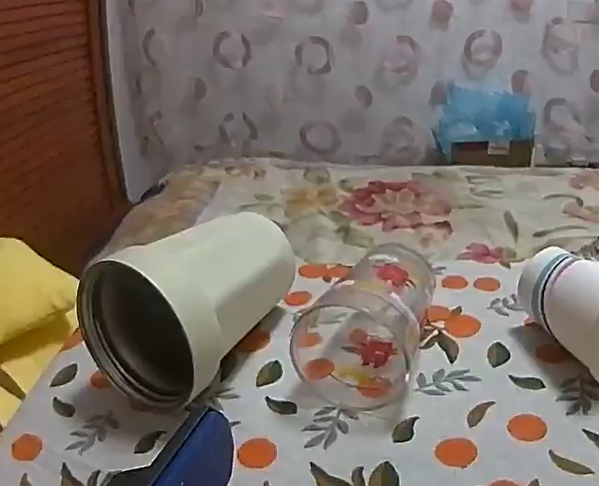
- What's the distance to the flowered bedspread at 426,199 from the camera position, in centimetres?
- 132.1 centimetres.
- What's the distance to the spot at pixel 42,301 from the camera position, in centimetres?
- 56.9 centimetres.
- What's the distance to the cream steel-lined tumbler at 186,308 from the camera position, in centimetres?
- 28.8 centimetres.
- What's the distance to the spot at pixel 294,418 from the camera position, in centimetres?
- 30.3 centimetres.
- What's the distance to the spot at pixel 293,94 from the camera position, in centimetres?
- 219.1 centimetres.
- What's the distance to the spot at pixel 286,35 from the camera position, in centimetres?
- 210.5 centimetres.
